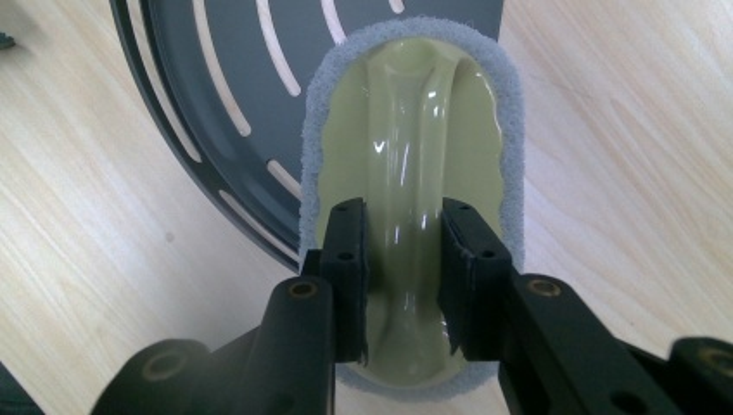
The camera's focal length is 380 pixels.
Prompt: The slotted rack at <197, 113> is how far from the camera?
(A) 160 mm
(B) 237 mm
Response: B

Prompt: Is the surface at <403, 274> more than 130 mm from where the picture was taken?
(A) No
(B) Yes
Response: A

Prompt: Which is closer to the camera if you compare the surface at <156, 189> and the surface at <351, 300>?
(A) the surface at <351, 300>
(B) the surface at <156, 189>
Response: A

